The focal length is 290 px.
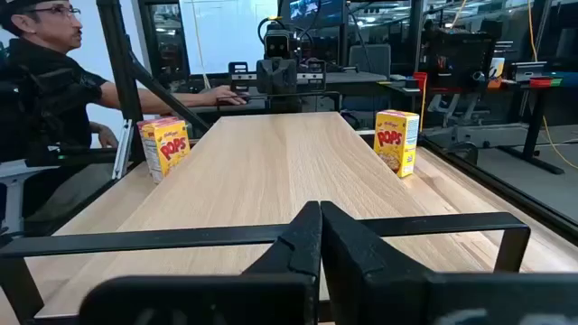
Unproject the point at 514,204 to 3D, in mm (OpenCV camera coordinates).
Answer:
(357, 66, 463)

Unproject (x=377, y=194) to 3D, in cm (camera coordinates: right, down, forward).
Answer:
(6.0, 2.2, 20.3)

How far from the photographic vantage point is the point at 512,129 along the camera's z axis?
3381 mm

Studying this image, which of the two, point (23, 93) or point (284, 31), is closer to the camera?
point (284, 31)

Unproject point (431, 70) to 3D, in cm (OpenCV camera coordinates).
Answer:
(112.4, -74.2, 233.1)

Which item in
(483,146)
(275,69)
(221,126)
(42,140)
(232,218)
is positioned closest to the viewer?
(232,218)

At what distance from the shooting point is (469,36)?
2.153 metres

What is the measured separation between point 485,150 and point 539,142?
60.8 cm

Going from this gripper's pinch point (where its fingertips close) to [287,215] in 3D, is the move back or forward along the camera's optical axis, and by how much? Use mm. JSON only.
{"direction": "forward", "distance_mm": 73}

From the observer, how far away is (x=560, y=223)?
0.398 metres

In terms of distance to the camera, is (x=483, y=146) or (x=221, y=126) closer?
(x=221, y=126)

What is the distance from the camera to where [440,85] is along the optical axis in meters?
2.338

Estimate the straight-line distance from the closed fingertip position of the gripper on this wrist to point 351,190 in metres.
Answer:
0.107

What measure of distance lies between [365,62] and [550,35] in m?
2.174

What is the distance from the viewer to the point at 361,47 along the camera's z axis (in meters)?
3.370

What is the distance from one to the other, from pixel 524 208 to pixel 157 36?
12.931 feet

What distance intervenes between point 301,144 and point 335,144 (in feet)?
0.122

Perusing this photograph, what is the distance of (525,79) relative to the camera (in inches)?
96.93

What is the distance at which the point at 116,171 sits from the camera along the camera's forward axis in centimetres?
65.3

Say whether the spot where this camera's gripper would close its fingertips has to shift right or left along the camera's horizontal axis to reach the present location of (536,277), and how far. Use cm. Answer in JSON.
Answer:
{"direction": "right", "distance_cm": 1.8}

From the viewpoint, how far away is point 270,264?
0.061 meters

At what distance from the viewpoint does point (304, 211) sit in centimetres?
9.5

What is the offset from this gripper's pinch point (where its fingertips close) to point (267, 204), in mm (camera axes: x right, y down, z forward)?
(-27, 10, 89)

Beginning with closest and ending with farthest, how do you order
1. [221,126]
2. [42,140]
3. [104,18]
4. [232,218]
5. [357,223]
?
1. [357,223]
2. [232,218]
3. [221,126]
4. [104,18]
5. [42,140]

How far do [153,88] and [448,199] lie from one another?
2.212ft

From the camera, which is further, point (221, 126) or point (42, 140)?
point (42, 140)

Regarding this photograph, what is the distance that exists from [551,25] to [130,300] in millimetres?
4741
